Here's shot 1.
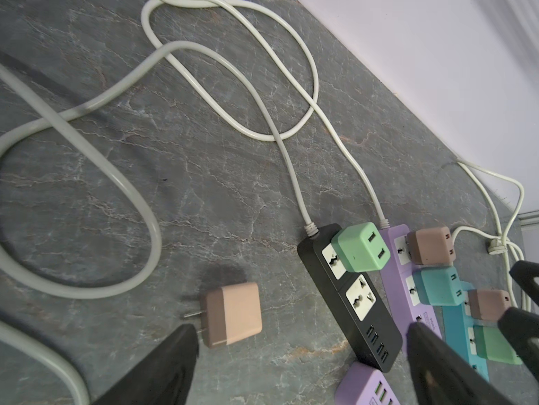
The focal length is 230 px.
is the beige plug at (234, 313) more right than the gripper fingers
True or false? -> false
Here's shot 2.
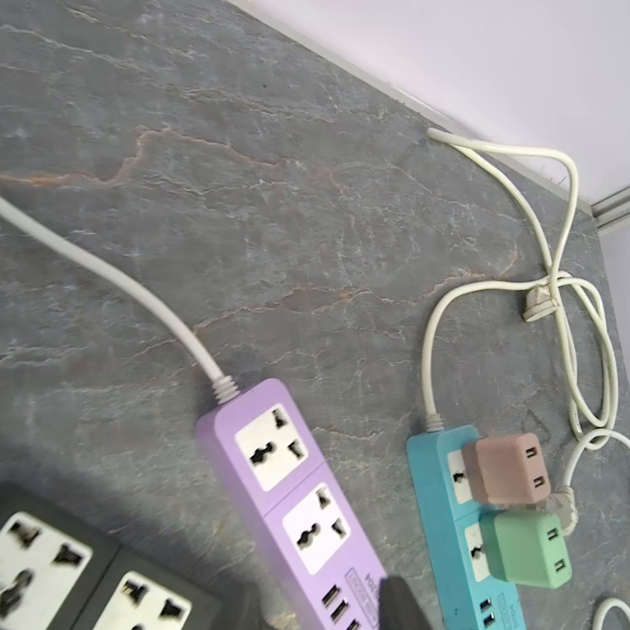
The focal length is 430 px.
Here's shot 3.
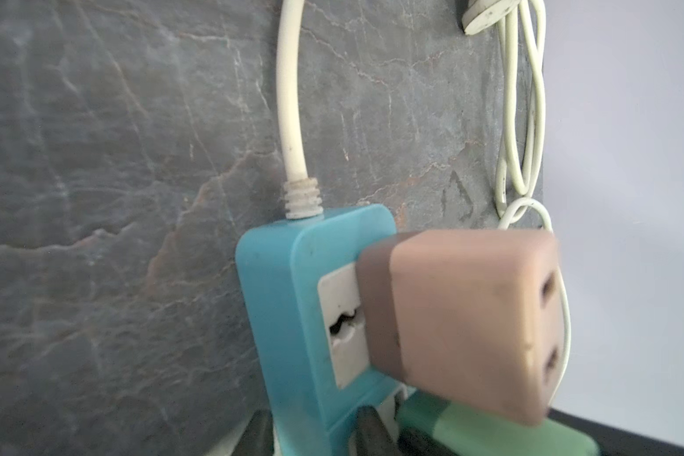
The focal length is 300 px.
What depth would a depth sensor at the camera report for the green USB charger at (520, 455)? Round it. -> I'd estimate 7 cm.
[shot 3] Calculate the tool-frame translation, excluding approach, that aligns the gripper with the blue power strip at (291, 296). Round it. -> 0 cm to the left and 4 cm up, roughly.
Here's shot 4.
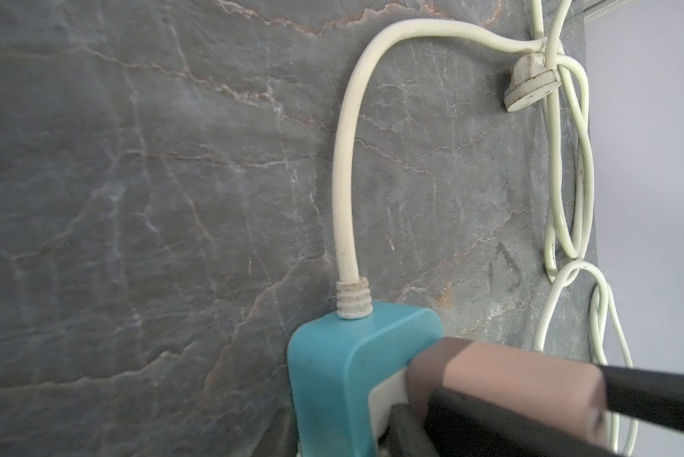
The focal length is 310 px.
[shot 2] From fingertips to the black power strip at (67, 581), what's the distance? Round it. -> That's about 13 cm.
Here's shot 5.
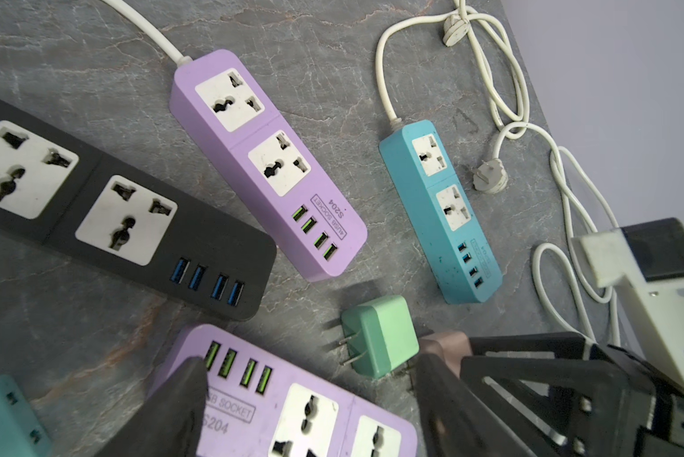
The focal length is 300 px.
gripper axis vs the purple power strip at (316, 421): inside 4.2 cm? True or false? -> false
